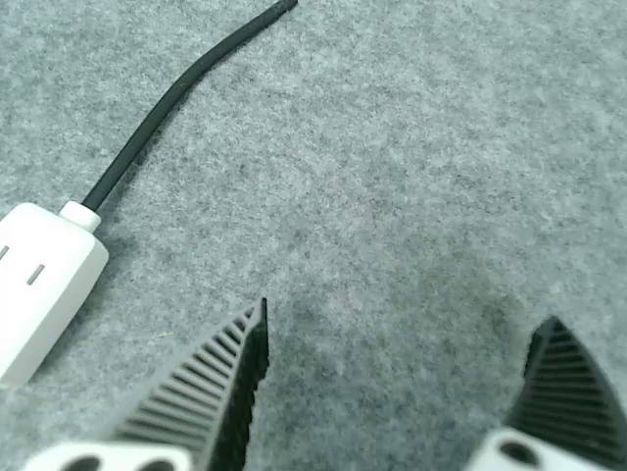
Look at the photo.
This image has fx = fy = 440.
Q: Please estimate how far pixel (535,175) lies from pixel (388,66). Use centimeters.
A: About 7.9cm.
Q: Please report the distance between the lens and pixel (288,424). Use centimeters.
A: About 14.4cm.
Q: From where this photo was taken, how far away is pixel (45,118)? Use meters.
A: About 0.166m.
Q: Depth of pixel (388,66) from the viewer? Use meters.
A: About 0.197m.
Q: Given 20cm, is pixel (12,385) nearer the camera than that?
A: Yes.
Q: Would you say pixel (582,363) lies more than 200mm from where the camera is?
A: No.
